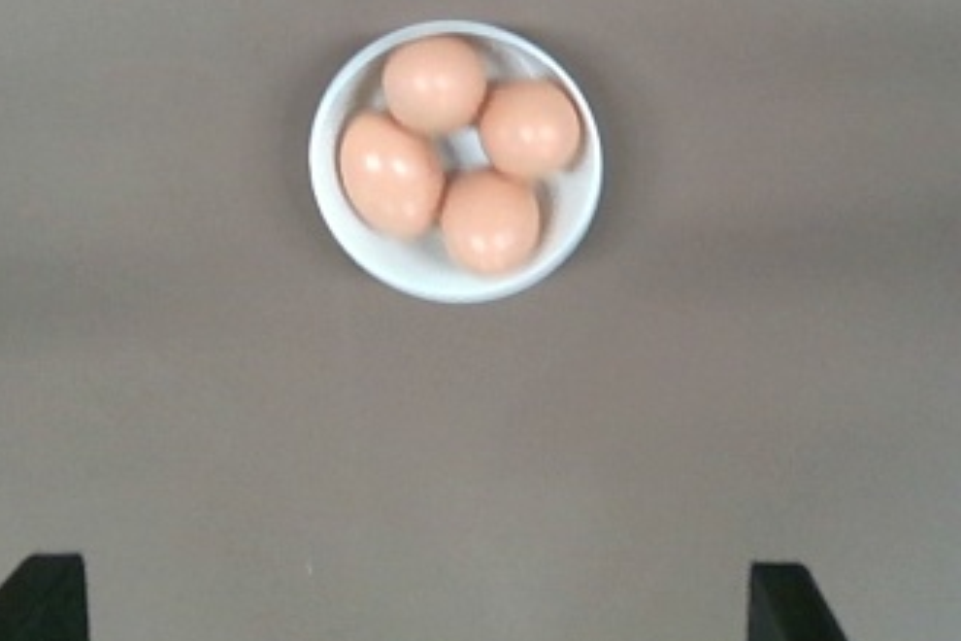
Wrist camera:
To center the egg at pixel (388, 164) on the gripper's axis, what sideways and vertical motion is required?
3.3 centimetres left and 2.9 centimetres up
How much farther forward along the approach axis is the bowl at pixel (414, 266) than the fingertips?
approximately 31.9 centimetres
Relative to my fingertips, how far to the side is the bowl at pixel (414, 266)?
2.4 centimetres left
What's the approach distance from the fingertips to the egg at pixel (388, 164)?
approximately 30.6 centimetres
